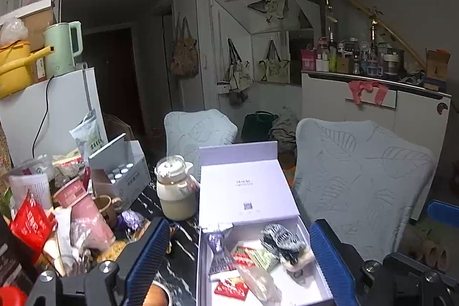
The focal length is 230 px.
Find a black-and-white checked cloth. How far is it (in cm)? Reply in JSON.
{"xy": [281, 241], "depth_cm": 39.6}
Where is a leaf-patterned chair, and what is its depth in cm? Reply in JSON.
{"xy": [360, 183], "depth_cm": 58.8}
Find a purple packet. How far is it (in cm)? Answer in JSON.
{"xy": [218, 250], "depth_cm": 41.4}
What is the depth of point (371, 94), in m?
1.27
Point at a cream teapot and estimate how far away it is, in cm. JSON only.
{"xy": [176, 194], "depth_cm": 53.5}
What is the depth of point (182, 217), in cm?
56.9
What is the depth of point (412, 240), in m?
1.17
